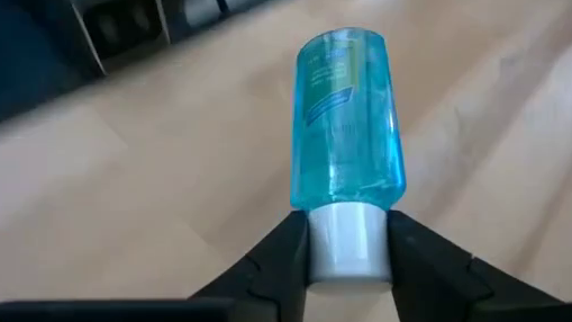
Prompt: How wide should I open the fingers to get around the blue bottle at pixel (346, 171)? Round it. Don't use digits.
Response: Three centimetres.

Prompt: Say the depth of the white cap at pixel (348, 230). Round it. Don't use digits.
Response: Nine centimetres.

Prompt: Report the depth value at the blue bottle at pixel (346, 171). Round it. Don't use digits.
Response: Ten centimetres.

